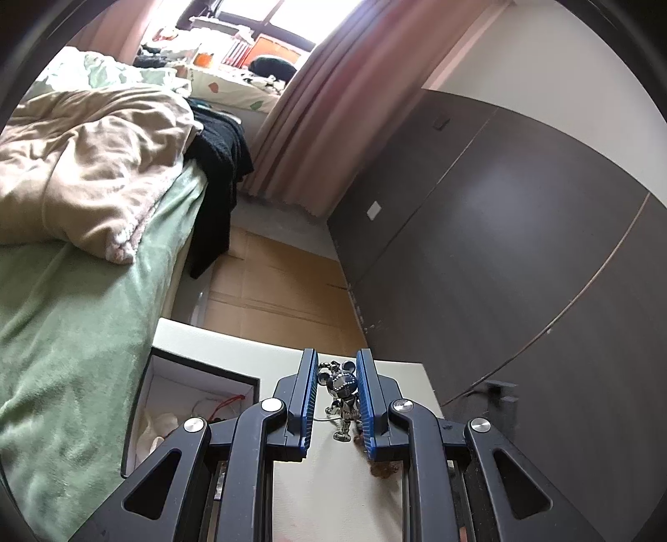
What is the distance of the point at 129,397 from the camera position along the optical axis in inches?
6.79

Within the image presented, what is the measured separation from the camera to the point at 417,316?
922mm

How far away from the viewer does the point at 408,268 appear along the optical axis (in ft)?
3.366

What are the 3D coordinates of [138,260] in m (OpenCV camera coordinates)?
(-0.272, -0.041, 0.276)

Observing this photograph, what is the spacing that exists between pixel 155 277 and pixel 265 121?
3.941 feet

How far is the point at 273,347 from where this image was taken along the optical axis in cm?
31.8

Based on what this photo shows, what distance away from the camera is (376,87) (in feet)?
3.602

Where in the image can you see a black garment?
(217, 175)

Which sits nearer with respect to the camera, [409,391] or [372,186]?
[409,391]

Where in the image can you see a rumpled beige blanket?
[91, 166]

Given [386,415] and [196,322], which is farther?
[196,322]

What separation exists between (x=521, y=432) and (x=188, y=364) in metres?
0.761

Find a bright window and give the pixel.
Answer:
(277, 18)

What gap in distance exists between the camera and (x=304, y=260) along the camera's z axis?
1.312m

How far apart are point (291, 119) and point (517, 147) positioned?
1095 millimetres

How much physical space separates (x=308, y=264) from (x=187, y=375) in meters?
1.139

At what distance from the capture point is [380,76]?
1.048 meters

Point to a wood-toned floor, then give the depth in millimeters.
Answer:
(274,287), 1065 millimeters

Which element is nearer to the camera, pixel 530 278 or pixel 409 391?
pixel 409 391

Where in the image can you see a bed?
[75,300]

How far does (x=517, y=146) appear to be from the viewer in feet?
2.137

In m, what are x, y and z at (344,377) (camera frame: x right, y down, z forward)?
(0.004, 0.041, 0.115)
